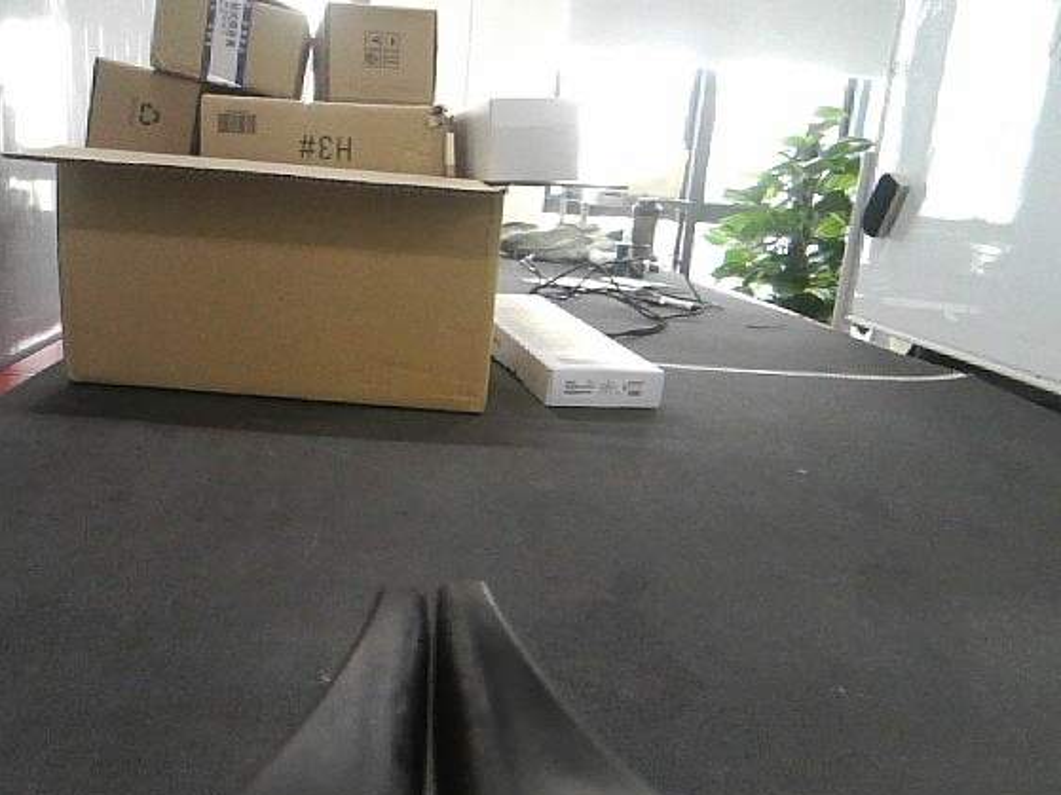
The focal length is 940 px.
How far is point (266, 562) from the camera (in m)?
0.607
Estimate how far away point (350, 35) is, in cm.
95.9
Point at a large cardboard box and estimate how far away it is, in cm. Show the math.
Position in the image: (276, 285)
Edge pixels: (58, 263), (492, 297)
Apparent size = √((492 − 58)² + (297 − 263)²) = 435 px
Physical size ≈ 44.3 cm
Depth = focal length × physical size / apparent size = 940 × 44.3 / 435 = 95.7 cm
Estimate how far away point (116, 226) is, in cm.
94.1
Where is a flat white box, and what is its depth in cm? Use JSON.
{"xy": [577, 351], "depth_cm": 114.4}
